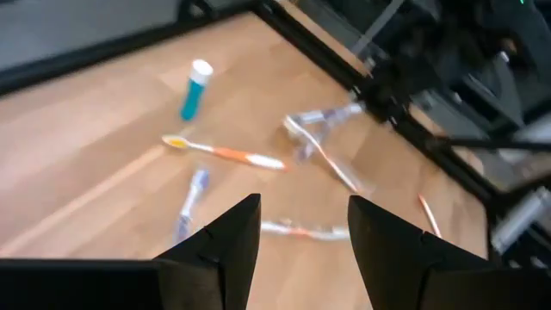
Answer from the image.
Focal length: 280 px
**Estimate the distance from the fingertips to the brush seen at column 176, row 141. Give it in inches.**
Roughly 12.1 in.

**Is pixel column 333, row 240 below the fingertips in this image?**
Yes.

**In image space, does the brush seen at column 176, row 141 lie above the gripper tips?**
Yes.

